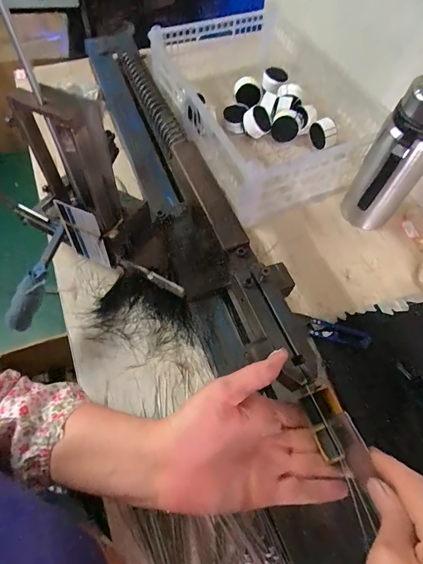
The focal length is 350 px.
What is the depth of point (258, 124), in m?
0.628
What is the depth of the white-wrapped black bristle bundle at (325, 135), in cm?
63.3
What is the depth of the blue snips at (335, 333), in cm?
47.2
